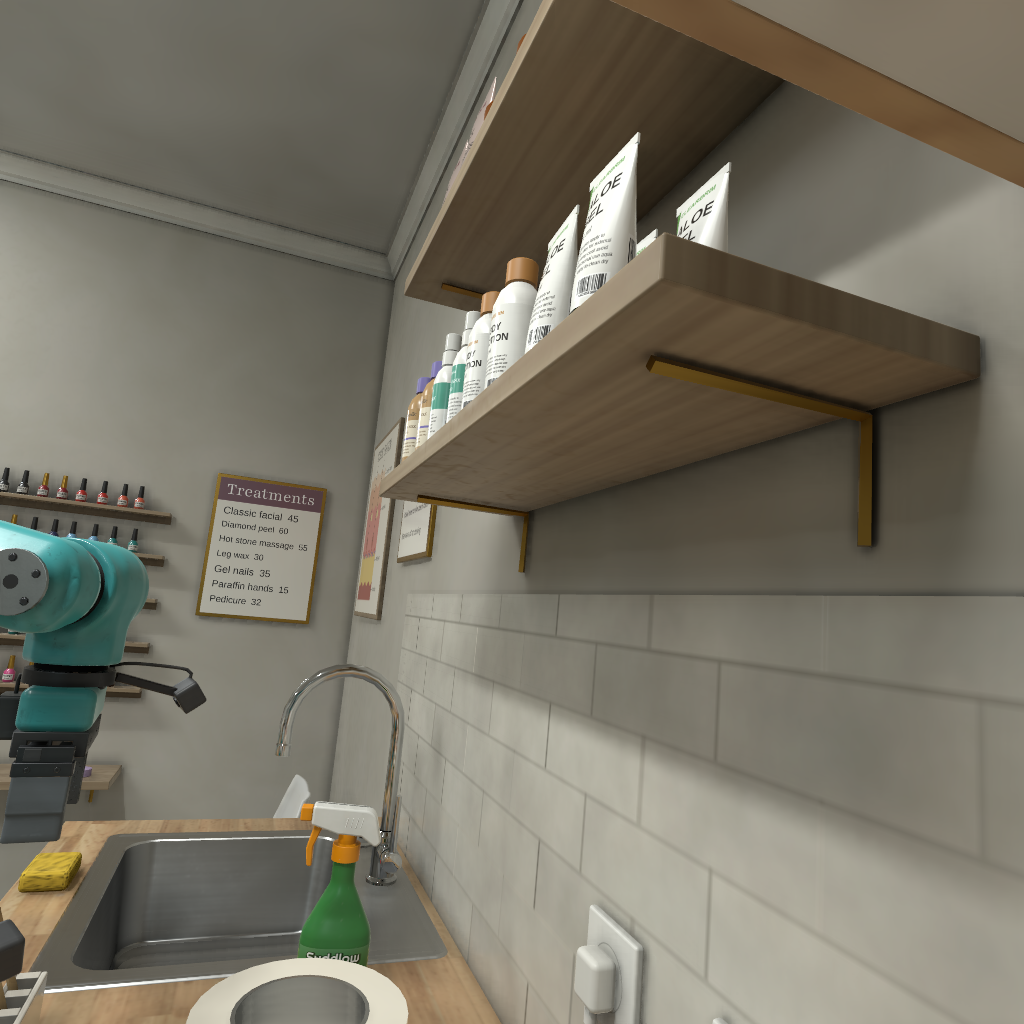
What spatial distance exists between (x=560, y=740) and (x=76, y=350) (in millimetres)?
2210

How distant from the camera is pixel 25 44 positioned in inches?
66.98

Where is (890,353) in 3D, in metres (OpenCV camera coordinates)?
(0.190, -0.080, 0.338)

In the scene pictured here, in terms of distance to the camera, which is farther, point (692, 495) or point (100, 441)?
point (100, 441)

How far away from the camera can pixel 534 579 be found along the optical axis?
891 millimetres

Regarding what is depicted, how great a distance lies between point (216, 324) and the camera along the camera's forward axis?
235.9cm

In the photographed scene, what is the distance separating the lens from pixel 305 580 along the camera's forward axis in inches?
92.82

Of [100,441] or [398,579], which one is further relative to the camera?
[100,441]

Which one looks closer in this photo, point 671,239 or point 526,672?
point 671,239

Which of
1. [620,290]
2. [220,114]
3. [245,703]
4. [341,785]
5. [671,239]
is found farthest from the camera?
[245,703]

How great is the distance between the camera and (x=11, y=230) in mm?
2167

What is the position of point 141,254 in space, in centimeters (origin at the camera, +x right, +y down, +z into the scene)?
(-126.5, -87.9, 229.8)

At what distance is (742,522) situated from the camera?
0.52 m

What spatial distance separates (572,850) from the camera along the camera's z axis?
0.69 m

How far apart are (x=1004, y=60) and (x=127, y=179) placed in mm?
2639

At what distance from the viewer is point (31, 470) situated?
211.3 centimetres

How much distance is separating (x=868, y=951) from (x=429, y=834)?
91.3 cm

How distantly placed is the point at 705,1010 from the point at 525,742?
383 millimetres

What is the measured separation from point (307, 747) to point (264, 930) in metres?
1.06

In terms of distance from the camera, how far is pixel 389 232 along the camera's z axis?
240.4 cm

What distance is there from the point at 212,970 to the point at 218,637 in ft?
5.09

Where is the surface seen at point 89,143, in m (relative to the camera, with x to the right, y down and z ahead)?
(-1.297, -1.131, 2.066)

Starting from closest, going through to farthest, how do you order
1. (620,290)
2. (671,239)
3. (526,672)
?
1. (671,239)
2. (620,290)
3. (526,672)
